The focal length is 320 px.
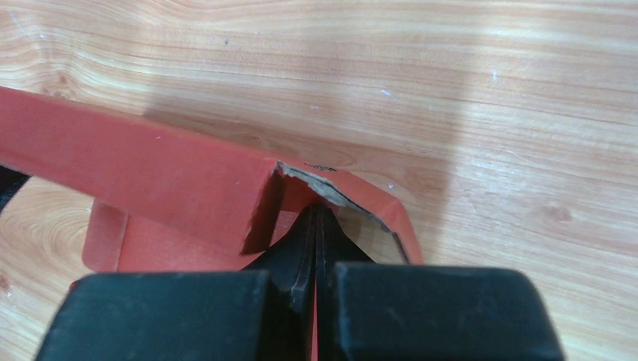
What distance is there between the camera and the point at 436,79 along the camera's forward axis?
131 mm

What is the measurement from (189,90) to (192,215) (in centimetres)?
11.5

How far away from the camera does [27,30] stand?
0.680 ft

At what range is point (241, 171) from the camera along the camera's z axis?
7.8 centimetres

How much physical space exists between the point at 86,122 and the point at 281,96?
83mm

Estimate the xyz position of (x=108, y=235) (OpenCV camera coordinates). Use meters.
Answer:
(-0.120, 0.033, 0.185)

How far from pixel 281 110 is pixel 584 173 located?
12.5 centimetres

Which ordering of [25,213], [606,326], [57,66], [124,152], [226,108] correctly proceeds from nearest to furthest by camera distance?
[124,152], [606,326], [226,108], [57,66], [25,213]

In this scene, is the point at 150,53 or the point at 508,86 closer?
the point at 508,86

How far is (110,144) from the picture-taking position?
0.087 m

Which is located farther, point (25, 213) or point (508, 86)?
point (25, 213)

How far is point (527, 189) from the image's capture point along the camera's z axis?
125mm

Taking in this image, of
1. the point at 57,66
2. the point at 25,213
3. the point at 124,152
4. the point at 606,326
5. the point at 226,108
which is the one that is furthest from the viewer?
the point at 25,213

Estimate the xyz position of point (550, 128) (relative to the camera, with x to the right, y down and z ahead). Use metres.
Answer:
(0.088, -0.019, 0.120)

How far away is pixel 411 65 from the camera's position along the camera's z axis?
0.437ft

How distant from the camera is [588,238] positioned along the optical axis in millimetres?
120

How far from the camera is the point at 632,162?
0.113 metres

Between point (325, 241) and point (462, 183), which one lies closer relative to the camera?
point (325, 241)

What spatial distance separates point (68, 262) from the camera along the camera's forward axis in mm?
224

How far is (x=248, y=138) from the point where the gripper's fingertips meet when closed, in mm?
49

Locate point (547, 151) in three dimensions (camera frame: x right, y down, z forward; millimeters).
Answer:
(88, -10, 121)

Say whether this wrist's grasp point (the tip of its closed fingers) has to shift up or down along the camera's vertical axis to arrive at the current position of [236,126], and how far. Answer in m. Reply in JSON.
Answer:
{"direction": "up", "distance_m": 0.044}

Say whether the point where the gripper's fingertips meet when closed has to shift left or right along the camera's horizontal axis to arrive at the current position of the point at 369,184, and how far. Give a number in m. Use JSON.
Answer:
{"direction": "right", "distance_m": 0.029}

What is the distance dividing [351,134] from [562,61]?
0.082 metres

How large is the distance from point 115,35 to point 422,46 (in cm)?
16.9

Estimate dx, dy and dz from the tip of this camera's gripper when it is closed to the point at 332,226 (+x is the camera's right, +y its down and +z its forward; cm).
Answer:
(1.2, -0.1, -3.2)

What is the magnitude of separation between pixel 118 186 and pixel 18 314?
0.885ft
